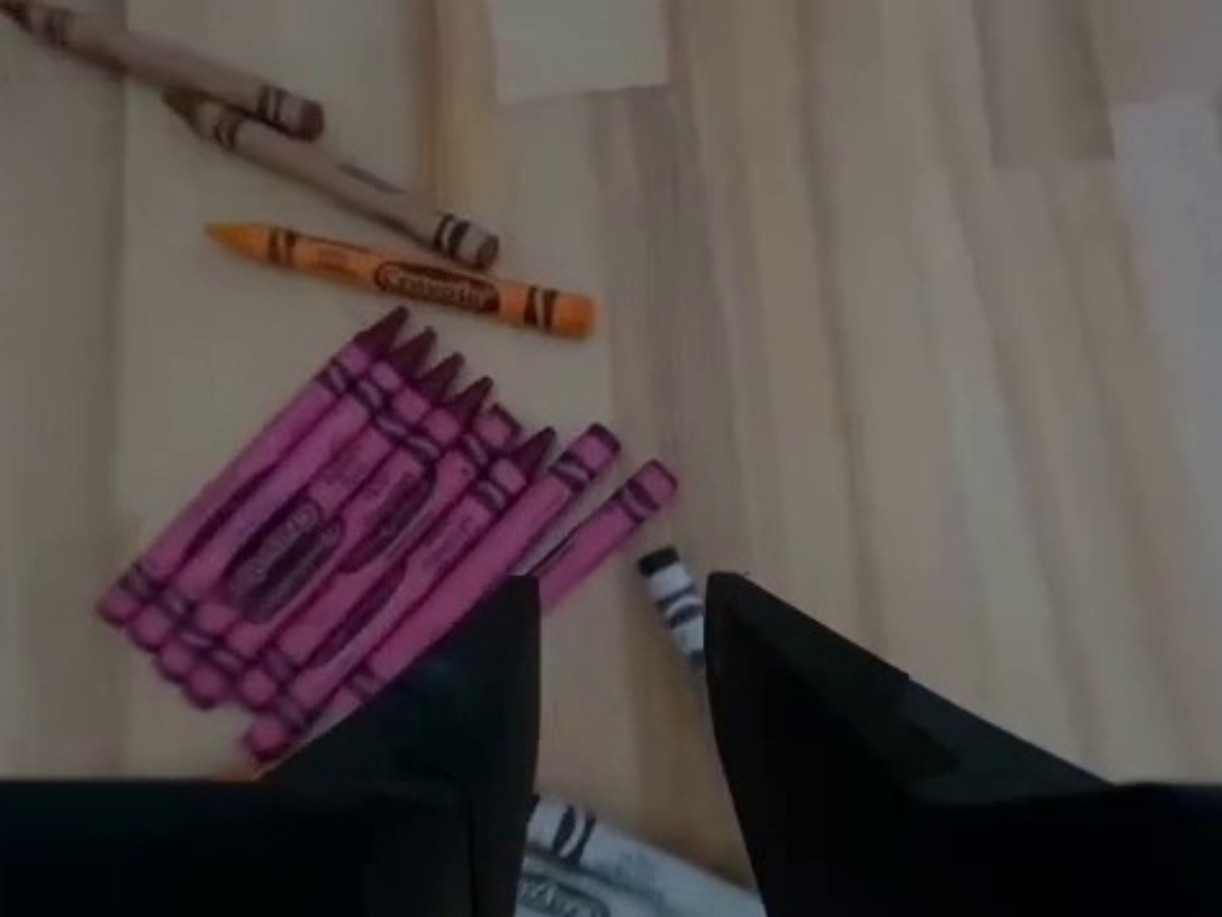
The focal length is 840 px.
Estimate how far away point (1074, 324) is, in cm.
18.1
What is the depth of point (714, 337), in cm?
18.6
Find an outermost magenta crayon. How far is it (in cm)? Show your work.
Pixel: (478, 568)
Opposite edges: (255, 754), (618, 444)
Apparent span = √((618 - 255)² + (754 - 444)²) = 477 px
Actual span ≈ 9.9 cm
Depth = focal length × actual span / apparent span = 840 × 9.9 / 477 = 17.4 cm
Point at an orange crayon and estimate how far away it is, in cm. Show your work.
Pixel: (530, 306)
Opposite edges: (208, 233), (594, 320)
Apparent span = √((594 - 208)² + (320 - 233)²) = 396 px
Actual span ≈ 9.2 cm
Depth = focal length × actual span / apparent span = 840 × 9.2 / 396 = 19.5 cm
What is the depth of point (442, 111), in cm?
20.0
